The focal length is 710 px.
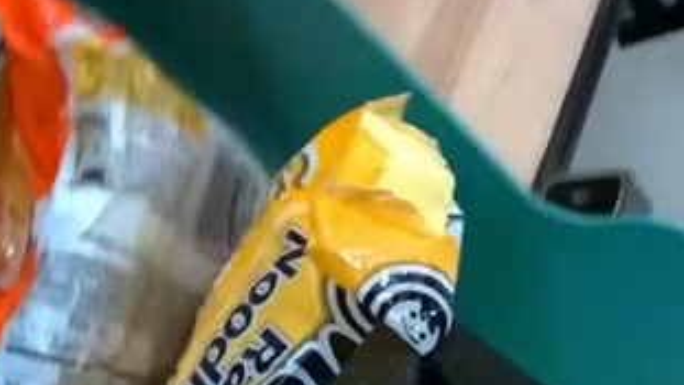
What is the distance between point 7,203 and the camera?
140mm

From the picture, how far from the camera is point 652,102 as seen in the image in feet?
7.09

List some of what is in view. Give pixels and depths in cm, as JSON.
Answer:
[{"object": "yellow noodle packet", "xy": [291, 331], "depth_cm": 11.1}]

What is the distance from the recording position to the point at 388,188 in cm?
11.9

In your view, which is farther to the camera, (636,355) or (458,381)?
(636,355)

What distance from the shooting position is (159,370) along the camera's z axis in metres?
0.14

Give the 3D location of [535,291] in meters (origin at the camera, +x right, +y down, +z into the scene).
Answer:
(0.069, 0.035, 0.252)

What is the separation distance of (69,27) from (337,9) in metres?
0.09

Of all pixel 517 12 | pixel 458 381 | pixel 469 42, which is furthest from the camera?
pixel 517 12

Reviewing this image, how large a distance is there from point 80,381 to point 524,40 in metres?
0.31

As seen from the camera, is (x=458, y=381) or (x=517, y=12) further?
(x=517, y=12)

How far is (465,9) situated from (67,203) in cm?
26.5

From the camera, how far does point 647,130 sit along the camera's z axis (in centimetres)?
212.8

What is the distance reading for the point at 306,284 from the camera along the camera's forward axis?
0.11 metres

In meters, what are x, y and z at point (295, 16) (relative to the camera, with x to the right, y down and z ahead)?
(-0.013, -0.051, 0.208)

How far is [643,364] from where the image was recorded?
23.1cm

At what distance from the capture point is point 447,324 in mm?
100
